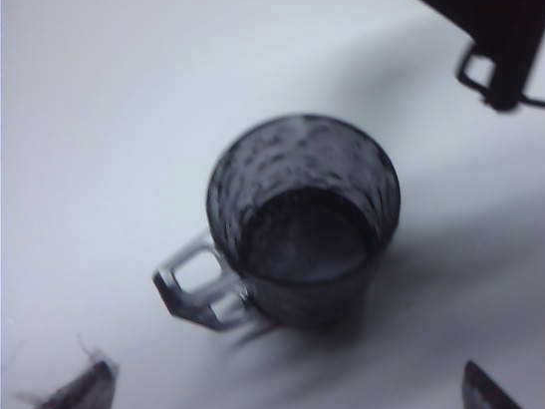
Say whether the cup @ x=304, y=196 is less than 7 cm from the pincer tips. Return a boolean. false
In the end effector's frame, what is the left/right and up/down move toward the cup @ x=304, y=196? left by 0.5 cm; down by 4.2 cm
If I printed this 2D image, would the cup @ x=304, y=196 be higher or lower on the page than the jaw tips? higher
